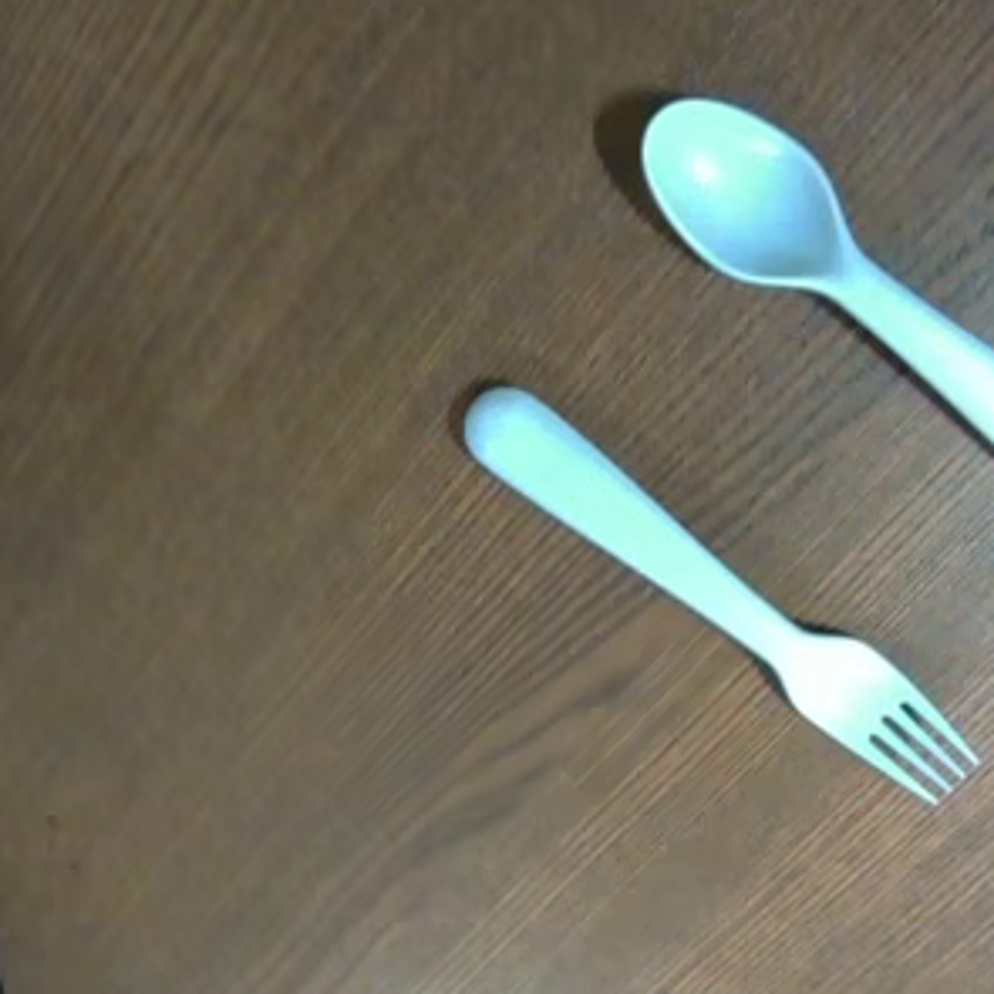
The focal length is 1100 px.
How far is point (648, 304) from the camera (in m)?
0.275
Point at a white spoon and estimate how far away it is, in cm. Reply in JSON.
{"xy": [739, 183], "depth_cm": 25.7}
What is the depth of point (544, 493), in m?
0.284
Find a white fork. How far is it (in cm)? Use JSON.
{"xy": [844, 682], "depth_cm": 29.2}
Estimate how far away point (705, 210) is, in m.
0.260
